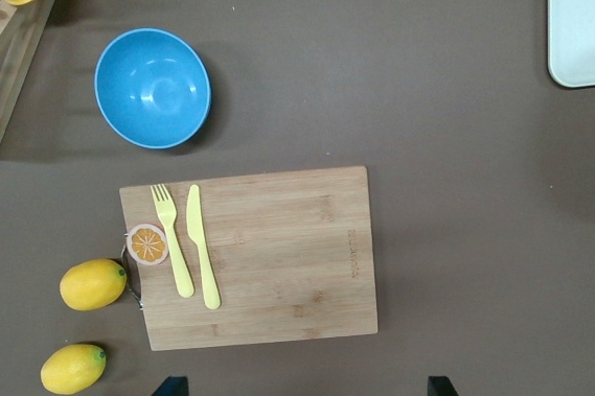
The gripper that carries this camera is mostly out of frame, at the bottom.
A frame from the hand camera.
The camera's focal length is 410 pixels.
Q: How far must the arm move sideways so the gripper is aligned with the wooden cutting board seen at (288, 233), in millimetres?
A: 54 millimetres left
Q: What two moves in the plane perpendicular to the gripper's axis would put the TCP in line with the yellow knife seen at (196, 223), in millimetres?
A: 177 millimetres left, 41 millimetres up
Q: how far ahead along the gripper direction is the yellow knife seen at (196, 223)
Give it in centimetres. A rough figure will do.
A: 38 centimetres
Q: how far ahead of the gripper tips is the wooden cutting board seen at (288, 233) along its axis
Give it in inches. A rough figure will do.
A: 15 inches
